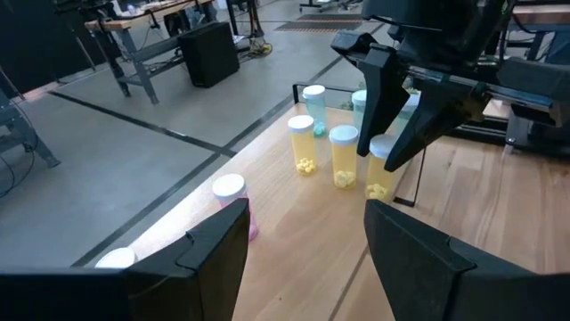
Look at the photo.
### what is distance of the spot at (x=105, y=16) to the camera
2.959 meters.

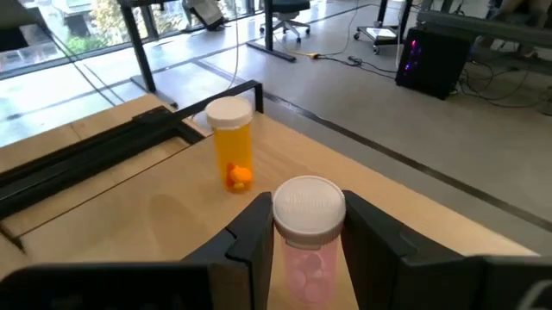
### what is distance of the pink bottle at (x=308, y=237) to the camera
0.086 meters.

